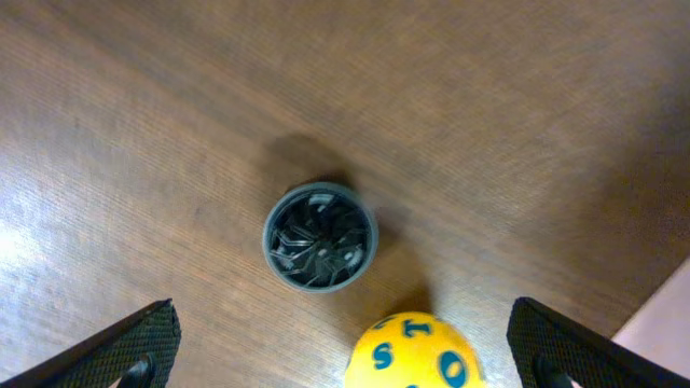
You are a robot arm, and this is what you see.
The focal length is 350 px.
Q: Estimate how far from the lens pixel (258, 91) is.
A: 17.1 centimetres.
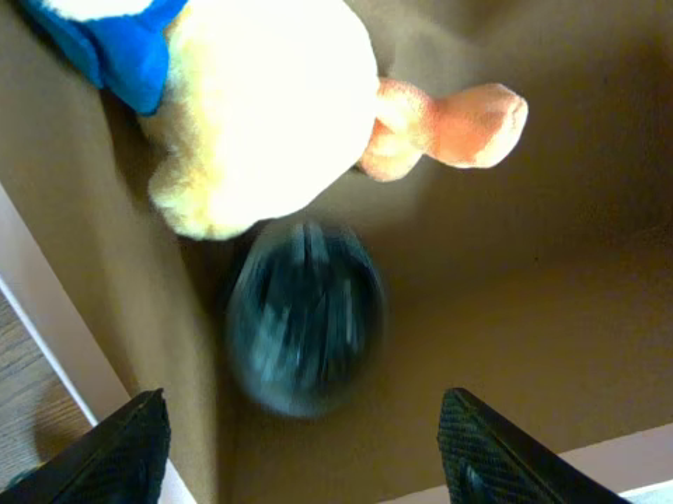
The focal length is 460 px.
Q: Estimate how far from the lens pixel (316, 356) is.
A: 14.5 centimetres.
